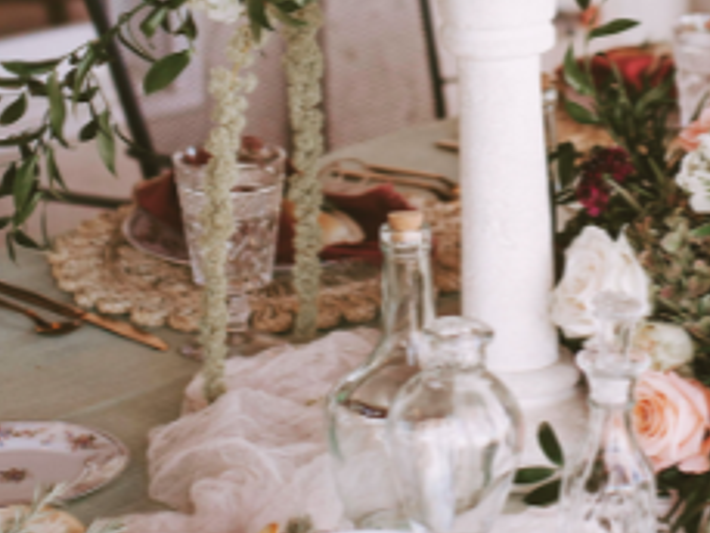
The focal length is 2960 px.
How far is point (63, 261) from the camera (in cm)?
246.2
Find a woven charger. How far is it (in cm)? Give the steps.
Position in the image: (181, 299)
Endpoints: (57, 280), (457, 277)
Apparent size = √((457 − 57)² + (280 − 277)²) = 400 px
Physical size ≈ 32.6 cm
Distance from the camera = focal length × physical size ÷ apparent size = 2960 × 32.6 ÷ 400 = 241.2 cm
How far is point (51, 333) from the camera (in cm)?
232.9
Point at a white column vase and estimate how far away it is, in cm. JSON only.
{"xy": [506, 159], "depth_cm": 205.5}
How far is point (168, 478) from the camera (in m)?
1.992
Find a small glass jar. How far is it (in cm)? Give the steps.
Position in the image: (382, 379)
Endpoints: (355, 525), (413, 212)
Apparent size = √((413 − 355)² + (525 − 212)²) = 318 px
Physical size ≈ 19.8 cm
Distance from the camera = focal length × physical size ÷ apparent size = 2960 × 19.8 ÷ 318 = 184.3 cm
